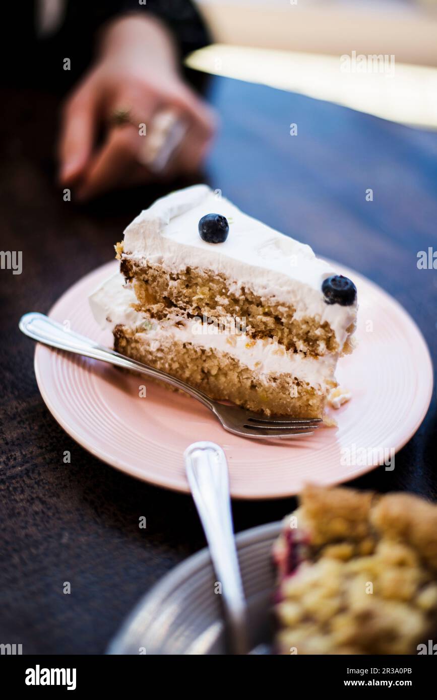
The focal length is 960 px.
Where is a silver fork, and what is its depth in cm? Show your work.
Position in the image: (221, 411)
Edge pixels: (21, 321), (311, 434)
Apparent span = √((311 - 21)² + (434 - 321)²) = 311 px
Real span ≈ 15.5 cm
Distance from the camera = focal length × real span / apparent span = 960 × 15.5 / 311 = 47.8 cm
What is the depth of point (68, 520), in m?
0.411
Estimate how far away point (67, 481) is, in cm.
42.7
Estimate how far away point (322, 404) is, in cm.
47.3
